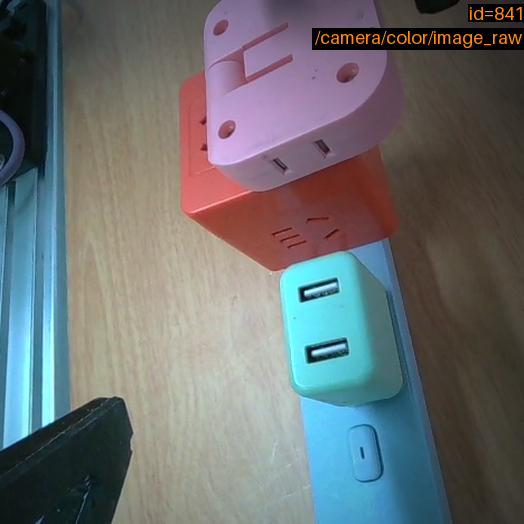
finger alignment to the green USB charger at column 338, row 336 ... right 0.3 centimetres, up 0.2 centimetres
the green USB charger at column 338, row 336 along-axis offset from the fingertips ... 2.9 centimetres
